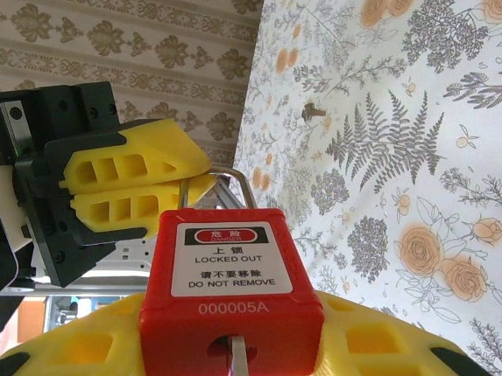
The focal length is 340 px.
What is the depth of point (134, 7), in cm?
68.5
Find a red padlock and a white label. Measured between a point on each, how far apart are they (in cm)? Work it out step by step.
Red padlock: at (228, 276), depth ≈ 7.8 cm
White label: at (228, 259), depth ≈ 8.4 cm
Offset in the image plane ≈ 0.3 cm
Depth offset = 8.4 − 7.8 = 0.6 cm
Total distance = √(offset in the image plane² + depth offset²) = √(0.3² + 0.6²) = 0.7 cm
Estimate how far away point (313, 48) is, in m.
0.47
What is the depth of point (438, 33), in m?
0.28
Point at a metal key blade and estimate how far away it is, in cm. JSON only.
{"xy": [237, 375], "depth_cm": 6.6}
